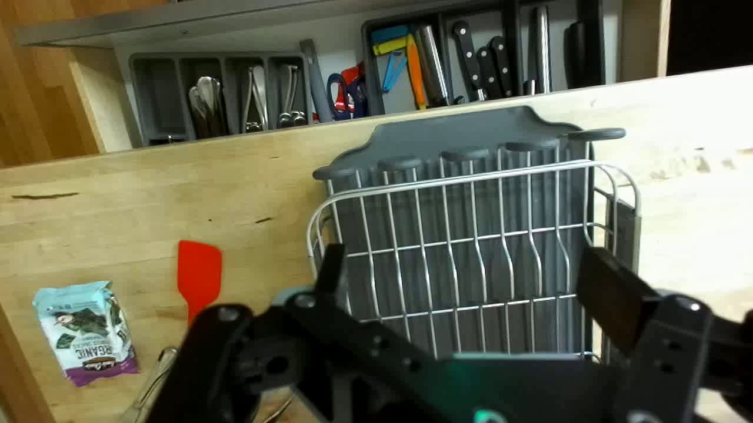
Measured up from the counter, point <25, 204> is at 0.0 cm.
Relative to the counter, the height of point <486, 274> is 4.9 cm.
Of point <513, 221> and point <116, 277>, point <116, 277> is lower.
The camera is 50.9 cm above the counter.
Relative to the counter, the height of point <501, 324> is 4.3 cm.
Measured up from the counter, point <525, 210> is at 5.1 cm.
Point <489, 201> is 5.0 cm above the counter.
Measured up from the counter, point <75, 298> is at 3.9 cm.
